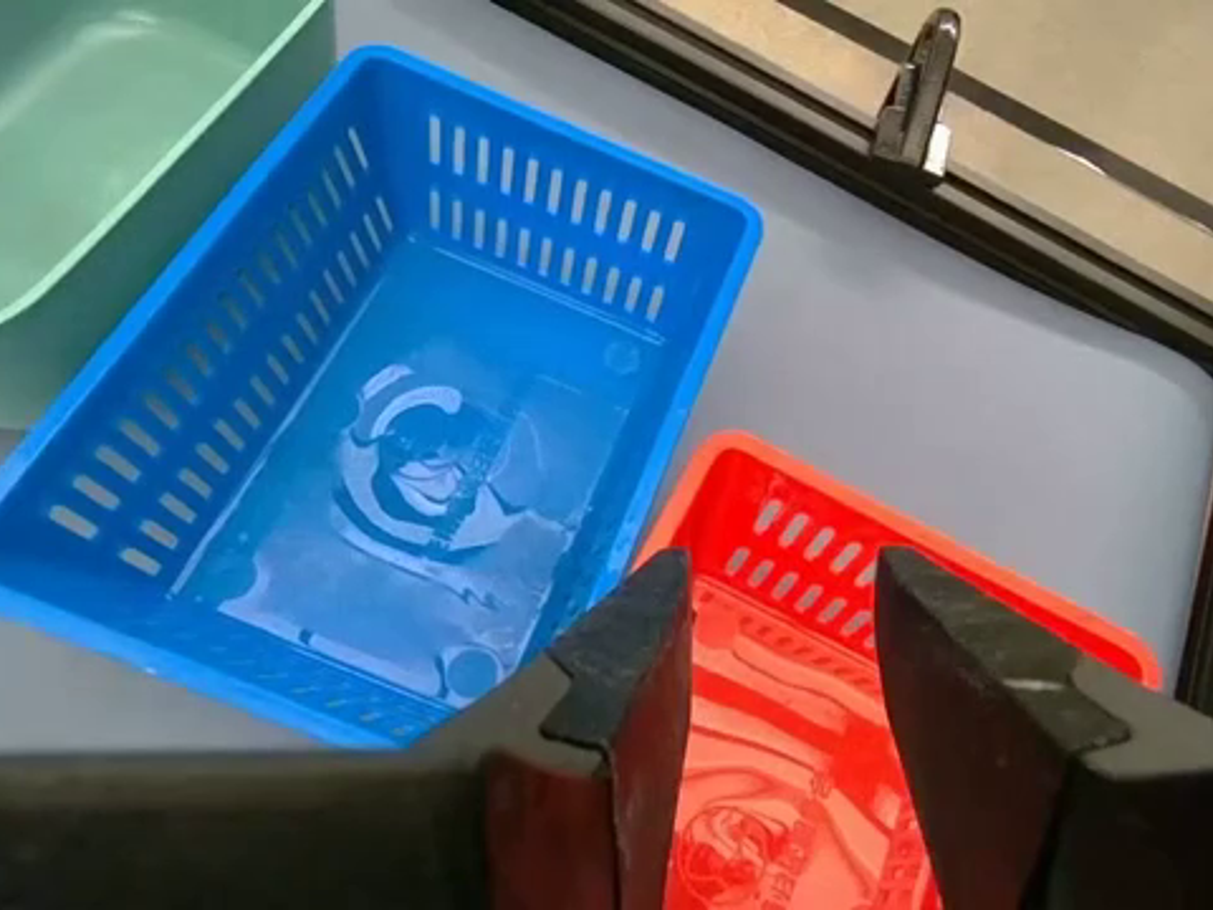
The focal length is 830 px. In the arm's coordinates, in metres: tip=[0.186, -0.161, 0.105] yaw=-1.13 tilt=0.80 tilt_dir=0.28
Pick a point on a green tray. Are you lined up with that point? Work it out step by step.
Green tray: at (97, 109)
Going straight down, the gripper lands at: (677, 706)
Offset right in the picture ≈ -0.180 m
Offset up in the picture ≈ 0.164 m
Picture right, in the arm's axes = (cos(yaw), sin(yaw)) = (cos(-1.13), sin(-1.13)) = (0.427, -0.904)
Picture up, in the arm's axes = (-sin(yaw), cos(yaw)) = (0.904, 0.427)
Move = offset right × picture right + offset up × picture up = -0.180 × (0.427, -0.904) + 0.164 × (0.904, 0.427) = (0.071, 0.233) m
New position = tip + move = (0.186, -0.161) + (0.071, 0.233) = (0.257, 0.072) m
Distance to move = √(0.071² + 0.233²) = 0.244 m
Lined up (within 0.02 m)? 0.244 ≥ 0.02, so no
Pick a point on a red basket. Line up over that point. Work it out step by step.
Red basket: at (794, 825)
Going straight down, the gripper lands at: (677, 706)
Offset right in the picture ≈ 0.030 m
Offset up in the picture ≈ -0.028 m
Picture right, in the arm's axes = (cos(yaw), sin(yaw)) = (cos(-1.13), sin(-1.13)) = (0.427, -0.904)
Picture up, in the arm's axes = (-sin(yaw), cos(yaw)) = (0.904, 0.427)
Move = offset right × picture right + offset up × picture up = 0.030 × (0.427, -0.904) + (-0.028) × (0.904, 0.427) = (-0.013, -0.039) m
New position = tip + move = (0.186, -0.161) + (-0.013, -0.039) = (0.173, -0.200) m
Distance to move = √((-0.013)² + (-0.039)²) = 0.041 m
Lined up already (within 0.02 m)? 0.041 ≥ 0.02, so no
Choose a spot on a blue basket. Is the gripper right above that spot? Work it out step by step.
Blue basket: at (312, 509)
Going straight down, the gripper lands at: (677, 706)
Offset right in the picture ≈ -0.097 m
Offset up in the picture ≈ 0.045 m
Picture right, in the arm's axes = (cos(yaw), sin(yaw)) = (cos(-1.13), sin(-1.13)) = (0.427, -0.904)
Picture up, in the arm's axes = (-sin(yaw), cos(yaw)) = (0.904, 0.427)
Move = offset right × picture right + offset up × picture up = -0.097 × (0.427, -0.904) + 0.045 × (0.904, 0.427) = (-0.001, 0.107) m
New position = tip + move = (0.186, -0.161) + (-0.001, 0.107) = (0.185, -0.054) m
Distance to move = √((-0.001)² + 0.107²) = 0.107 m
Lined up (within 0.02 m)? 0.107 ≥ 0.02, so no
